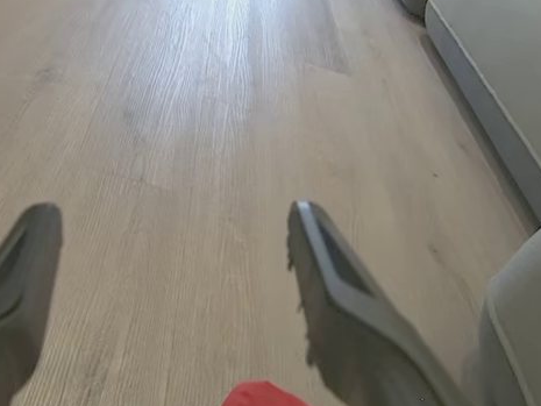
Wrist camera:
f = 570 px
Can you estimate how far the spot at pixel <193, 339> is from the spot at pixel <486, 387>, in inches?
14.8
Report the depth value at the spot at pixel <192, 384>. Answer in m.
0.649
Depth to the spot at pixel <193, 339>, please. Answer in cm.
69.2
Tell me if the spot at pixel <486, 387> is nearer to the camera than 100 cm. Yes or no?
yes
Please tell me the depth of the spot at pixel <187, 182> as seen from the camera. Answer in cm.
90.1
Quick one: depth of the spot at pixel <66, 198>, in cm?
77.5
